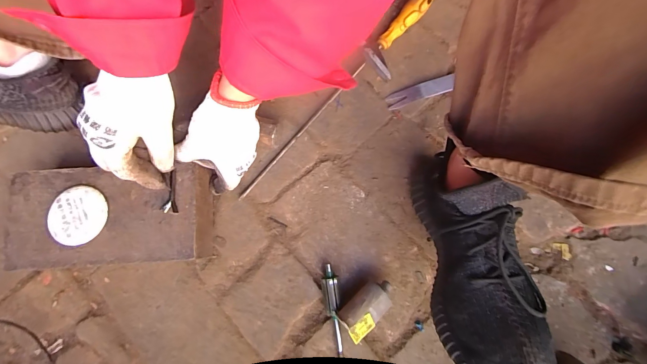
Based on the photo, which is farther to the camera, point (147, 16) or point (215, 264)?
point (215, 264)

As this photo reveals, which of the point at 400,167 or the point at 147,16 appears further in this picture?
the point at 400,167

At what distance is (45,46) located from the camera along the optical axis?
34.8 centimetres

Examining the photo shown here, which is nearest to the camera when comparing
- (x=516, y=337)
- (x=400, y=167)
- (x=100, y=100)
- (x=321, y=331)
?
(x=516, y=337)

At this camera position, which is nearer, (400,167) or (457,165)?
(457,165)

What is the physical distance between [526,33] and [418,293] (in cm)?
31.7

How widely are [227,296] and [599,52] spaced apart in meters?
0.424

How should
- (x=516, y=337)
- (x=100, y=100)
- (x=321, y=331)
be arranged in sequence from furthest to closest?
1. (x=321, y=331)
2. (x=100, y=100)
3. (x=516, y=337)

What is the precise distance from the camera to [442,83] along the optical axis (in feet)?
1.433

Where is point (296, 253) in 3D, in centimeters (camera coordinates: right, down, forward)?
(-3.5, 9.4, 41.3)

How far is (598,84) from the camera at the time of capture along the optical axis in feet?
0.590

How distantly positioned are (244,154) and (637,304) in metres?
0.539

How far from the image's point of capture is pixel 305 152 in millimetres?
437

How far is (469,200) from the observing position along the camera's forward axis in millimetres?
282

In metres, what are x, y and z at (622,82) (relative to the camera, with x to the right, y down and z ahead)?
(0.163, -0.054, 0.171)

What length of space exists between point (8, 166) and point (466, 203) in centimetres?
59.5

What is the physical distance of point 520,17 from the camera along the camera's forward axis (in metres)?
0.201

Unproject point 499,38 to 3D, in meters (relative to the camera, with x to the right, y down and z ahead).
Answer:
(0.125, -0.102, 0.223)

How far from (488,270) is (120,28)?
37.7 cm

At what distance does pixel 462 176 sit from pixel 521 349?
0.151m

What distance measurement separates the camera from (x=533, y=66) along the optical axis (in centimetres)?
20.1

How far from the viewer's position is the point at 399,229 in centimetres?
41.7

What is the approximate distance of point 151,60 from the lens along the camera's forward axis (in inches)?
11.06
